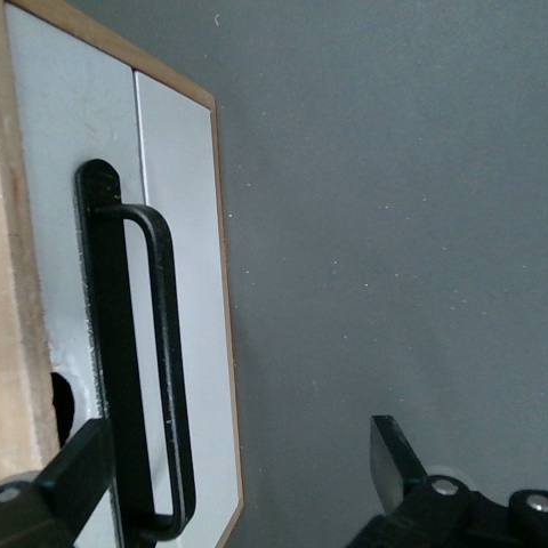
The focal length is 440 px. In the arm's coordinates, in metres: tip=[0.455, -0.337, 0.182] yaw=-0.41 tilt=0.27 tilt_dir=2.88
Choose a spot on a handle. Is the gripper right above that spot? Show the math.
Handle: at (103, 214)
Spot straight below the gripper: (323, 326)
Error right in the image ≈ -0.073 m
Error up in the image ≈ 0.088 m
Image right, in the arm's axes = (cos(yaw), sin(yaw)) = (cos(-0.41), sin(-0.41)) = (0.917, -0.399)
Image up, in the arm's axes = (-sin(yaw), cos(yaw)) = (0.399, 0.917)
Move = error right × image right + error up × image up = -0.073 × (0.917, -0.399) + 0.088 × (0.399, 0.917) = (-0.032, 0.110) m
New position = tip + move = (0.455, -0.337) + (-0.032, 0.110) = (0.423, -0.227) m
Distance to move = √((-0.032)² + 0.110²) = 0.115 m
Lined up (within 0.02 m)? 0.115 ≥ 0.02, so no
